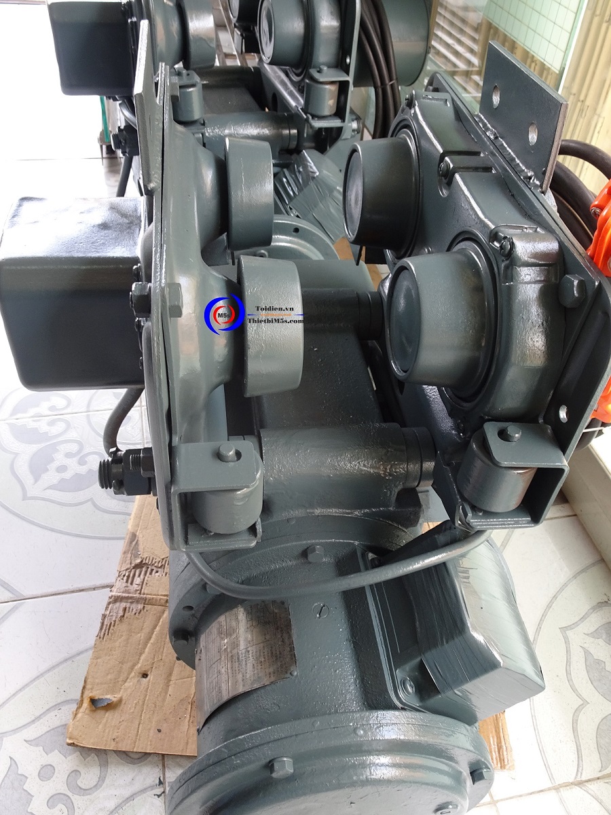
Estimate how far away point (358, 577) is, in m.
0.484
